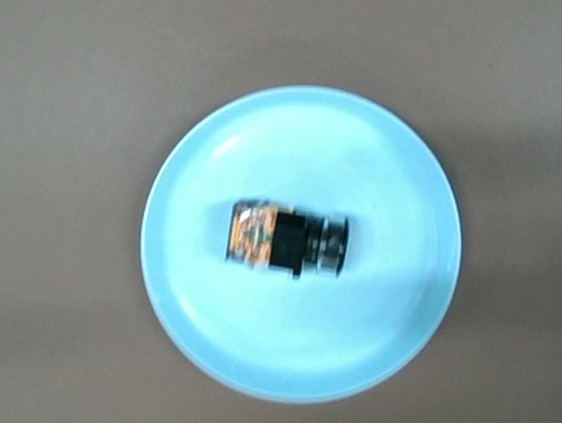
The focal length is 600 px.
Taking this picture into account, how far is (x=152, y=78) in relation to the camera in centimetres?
35.6

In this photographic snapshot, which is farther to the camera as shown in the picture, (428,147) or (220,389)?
(220,389)

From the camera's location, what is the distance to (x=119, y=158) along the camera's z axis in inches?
14.27

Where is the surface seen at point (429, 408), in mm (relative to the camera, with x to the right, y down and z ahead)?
(96, 127, 380)

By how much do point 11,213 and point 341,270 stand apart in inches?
8.04

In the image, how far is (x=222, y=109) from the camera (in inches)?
13.48

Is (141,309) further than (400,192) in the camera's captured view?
Yes

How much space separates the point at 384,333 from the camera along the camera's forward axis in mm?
366

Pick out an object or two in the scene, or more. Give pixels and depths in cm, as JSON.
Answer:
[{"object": "switch", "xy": [287, 240], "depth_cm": 33.3}]

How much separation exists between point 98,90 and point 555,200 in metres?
0.281

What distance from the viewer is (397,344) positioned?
14.32 inches

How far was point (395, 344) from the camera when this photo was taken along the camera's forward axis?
36.4 cm

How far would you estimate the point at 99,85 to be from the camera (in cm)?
35.7

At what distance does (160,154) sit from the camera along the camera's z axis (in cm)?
36.2

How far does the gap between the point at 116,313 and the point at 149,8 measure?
184 mm

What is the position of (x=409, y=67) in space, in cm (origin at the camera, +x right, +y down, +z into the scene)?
(7.5, -8.3, 35.2)

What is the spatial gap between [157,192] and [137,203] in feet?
0.082
